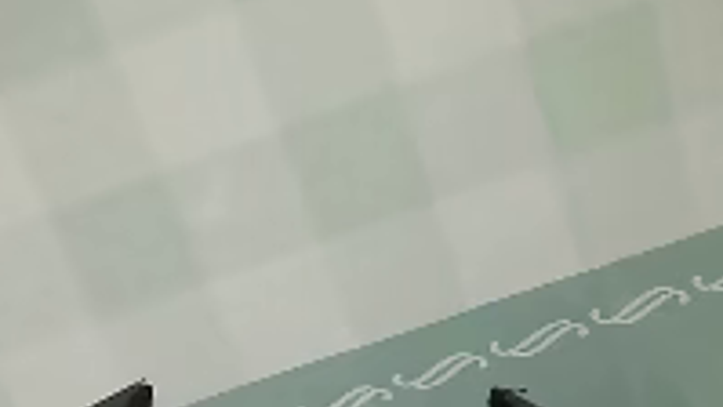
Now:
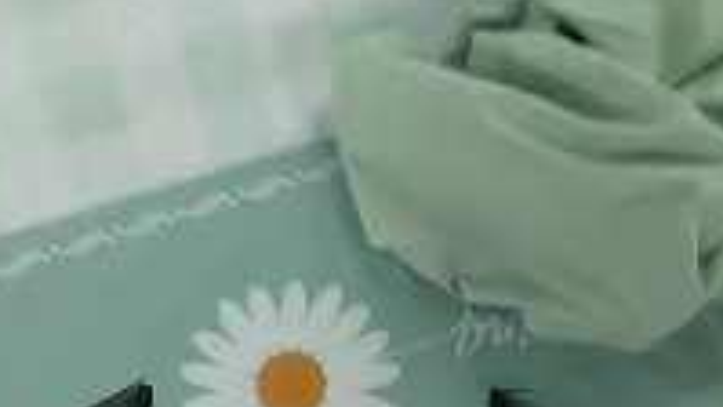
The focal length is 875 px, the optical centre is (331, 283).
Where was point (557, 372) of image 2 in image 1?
out of view
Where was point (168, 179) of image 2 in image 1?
[289, 365]
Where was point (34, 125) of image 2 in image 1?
[68, 287]
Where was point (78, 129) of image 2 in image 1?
[138, 290]
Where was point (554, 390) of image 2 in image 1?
out of view
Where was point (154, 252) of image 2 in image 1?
out of view
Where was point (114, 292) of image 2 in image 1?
out of view
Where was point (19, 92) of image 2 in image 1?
[37, 234]
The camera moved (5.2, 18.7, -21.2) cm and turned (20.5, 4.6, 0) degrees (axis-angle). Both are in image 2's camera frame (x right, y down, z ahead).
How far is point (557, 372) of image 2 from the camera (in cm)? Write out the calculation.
Same point in image 1: out of view, so can't triangulate
Depth ≈ 49.4 cm
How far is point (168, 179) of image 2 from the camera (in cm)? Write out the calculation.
Same point in image 1: (289, 365)
Lens distortion: small
Without the rotation = (289, 365) rotated by (-20.5, -4.6, 0) degrees = (209, 709)
Shift in y = 709 - 179 = 530 px
Pixels from centre = 709 - 283 = 426 px
Depth = (focal length · move down - pixels from centre · move ahead) / shift = (875 · 18.7 - 426 · (-21.2)) / 530 = (16362.5 - (-9031.2)) / 530 = 25393.7 / 530 = 47.9 cm
